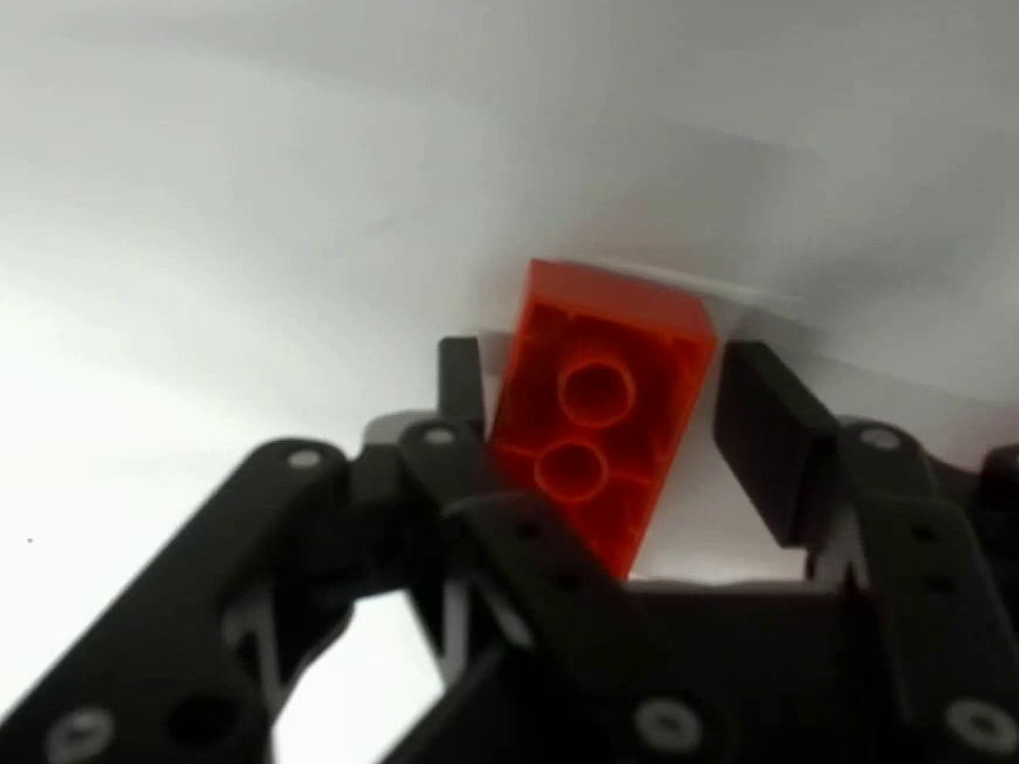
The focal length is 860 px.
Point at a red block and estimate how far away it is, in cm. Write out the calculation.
Position in the image: (615, 339)
Edge pixels: (501, 392), (678, 442)
Size in pixels = √((678 - 501)² + (442 - 392)²) = 184 px
Real size ≈ 3.2 cm
Distance from the camera = focal length · real size / size in pixels = 860 · 3.2 / 184 = 15.0 cm
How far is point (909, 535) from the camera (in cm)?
9.5
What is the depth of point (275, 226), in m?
0.166
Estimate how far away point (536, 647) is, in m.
0.078
